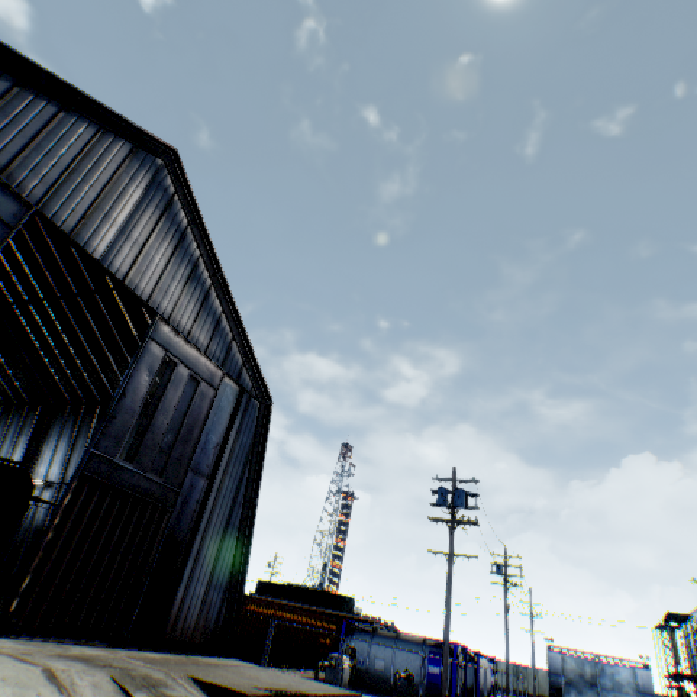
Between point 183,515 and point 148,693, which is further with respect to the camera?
point 183,515

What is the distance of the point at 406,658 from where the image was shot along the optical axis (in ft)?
90.6

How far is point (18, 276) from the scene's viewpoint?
26621mm

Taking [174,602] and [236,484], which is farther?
[236,484]

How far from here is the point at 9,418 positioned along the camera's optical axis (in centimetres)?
3355

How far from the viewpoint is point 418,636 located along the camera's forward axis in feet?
93.7

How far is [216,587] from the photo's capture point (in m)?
21.1

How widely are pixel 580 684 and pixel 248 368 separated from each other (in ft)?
213

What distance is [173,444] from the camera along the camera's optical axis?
744 inches

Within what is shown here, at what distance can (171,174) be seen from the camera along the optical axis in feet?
62.5

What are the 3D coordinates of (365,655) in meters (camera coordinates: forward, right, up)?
(28.47, 0.98, -17.48)

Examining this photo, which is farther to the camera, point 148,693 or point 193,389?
point 193,389

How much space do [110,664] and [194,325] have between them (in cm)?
1189

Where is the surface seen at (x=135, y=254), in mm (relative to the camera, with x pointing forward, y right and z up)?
(17474, -8158, 3676)

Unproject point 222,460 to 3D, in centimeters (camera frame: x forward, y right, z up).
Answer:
(2169, -576, -495)

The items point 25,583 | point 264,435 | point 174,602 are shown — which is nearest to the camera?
point 25,583

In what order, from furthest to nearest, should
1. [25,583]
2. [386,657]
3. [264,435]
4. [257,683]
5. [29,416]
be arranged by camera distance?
1. [29,416]
2. [386,657]
3. [264,435]
4. [257,683]
5. [25,583]

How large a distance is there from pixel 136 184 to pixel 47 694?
50.8 feet

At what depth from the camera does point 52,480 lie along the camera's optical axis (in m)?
29.6

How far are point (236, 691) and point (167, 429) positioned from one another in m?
9.00

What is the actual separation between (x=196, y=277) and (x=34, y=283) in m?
12.7

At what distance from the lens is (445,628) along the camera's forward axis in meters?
20.7

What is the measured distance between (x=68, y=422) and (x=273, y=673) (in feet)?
68.1
